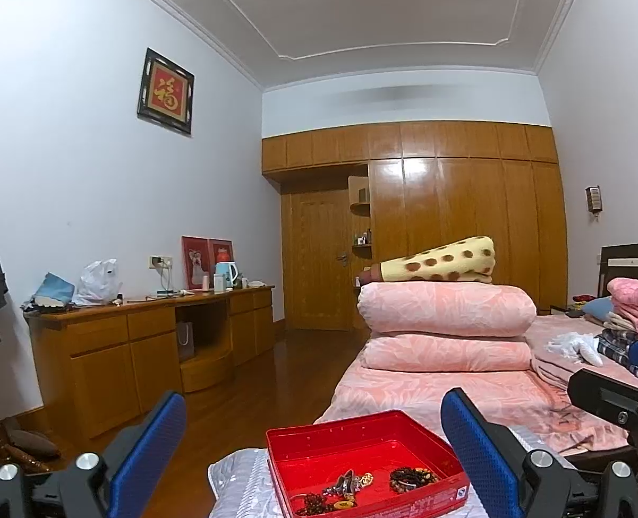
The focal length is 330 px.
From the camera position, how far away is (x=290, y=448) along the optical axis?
47.4 centimetres

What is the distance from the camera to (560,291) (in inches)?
113.71

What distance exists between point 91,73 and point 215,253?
77.63 inches

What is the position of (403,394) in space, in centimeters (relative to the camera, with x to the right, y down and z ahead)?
(25.5, 39.8, 88.9)

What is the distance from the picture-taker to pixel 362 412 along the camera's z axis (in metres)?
0.87

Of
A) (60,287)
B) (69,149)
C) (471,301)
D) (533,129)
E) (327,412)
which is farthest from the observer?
(533,129)

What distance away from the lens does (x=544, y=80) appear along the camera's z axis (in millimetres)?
2824

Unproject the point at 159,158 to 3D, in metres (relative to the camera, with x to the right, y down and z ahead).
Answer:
(-1.229, -0.818, 2.251)

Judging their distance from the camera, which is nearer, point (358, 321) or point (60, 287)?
point (60, 287)

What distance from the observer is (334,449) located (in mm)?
495

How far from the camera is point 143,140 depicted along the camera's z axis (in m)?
2.07

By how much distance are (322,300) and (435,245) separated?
1.58 metres

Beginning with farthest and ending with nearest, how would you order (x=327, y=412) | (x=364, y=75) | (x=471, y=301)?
(x=364, y=75) > (x=471, y=301) > (x=327, y=412)

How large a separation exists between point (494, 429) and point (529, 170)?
12.759 ft

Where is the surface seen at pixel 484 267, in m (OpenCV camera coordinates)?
(0.603, 0.018, 1.088)

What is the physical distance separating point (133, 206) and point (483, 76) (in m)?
3.98

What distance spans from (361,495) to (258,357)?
252.1 cm

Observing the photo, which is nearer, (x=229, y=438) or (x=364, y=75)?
(x=229, y=438)

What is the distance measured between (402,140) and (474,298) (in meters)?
2.85

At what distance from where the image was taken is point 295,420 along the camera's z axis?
1.57m

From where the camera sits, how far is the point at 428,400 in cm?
83.5

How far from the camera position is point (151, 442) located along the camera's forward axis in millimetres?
79

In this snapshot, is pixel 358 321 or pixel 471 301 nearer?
pixel 471 301
